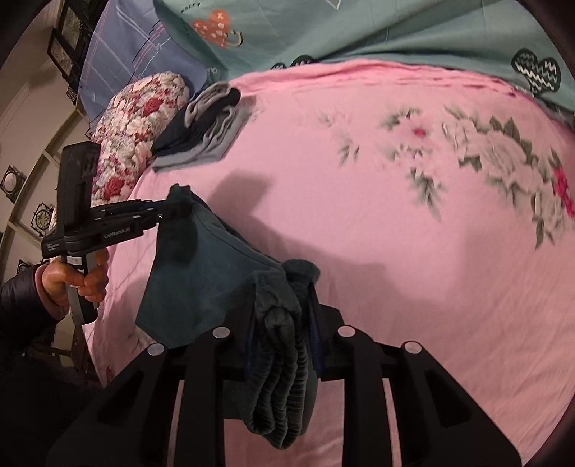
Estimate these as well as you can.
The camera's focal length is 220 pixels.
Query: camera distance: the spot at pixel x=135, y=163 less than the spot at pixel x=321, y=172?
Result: no
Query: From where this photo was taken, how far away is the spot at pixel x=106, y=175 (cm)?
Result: 45.6 cm
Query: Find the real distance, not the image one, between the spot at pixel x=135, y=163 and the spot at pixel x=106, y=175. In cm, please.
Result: 9.5 cm
